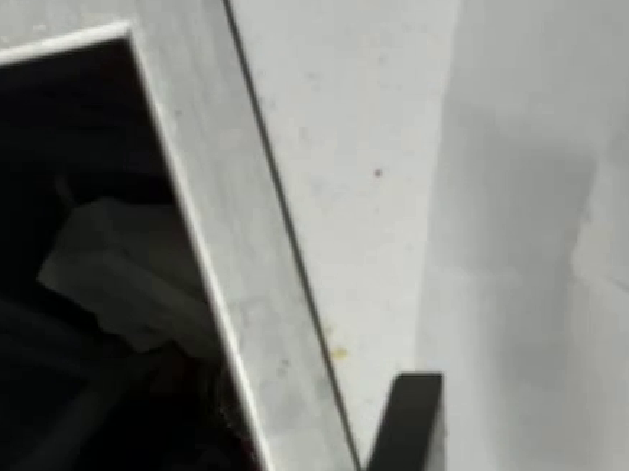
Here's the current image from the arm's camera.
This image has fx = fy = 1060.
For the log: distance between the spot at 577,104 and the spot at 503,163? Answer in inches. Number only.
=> 0.6
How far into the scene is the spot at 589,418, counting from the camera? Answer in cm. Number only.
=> 19.0
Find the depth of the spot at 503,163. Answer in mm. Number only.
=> 185
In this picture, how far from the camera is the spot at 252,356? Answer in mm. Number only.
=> 200
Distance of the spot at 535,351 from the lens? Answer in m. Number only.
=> 0.190
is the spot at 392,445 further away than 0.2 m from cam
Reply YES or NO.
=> NO
